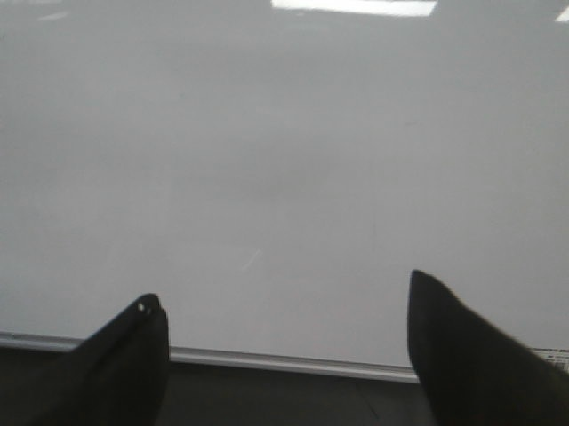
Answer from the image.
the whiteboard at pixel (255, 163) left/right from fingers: 1.1in to the left
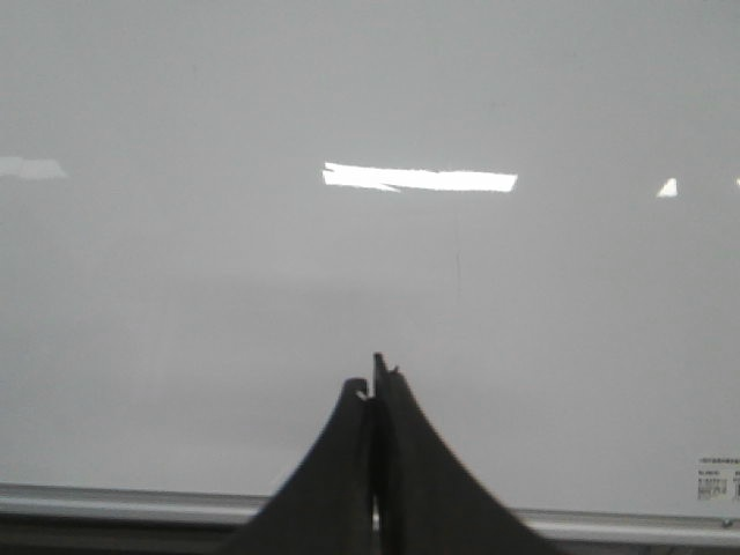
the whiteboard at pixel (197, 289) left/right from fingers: 4.3in to the left
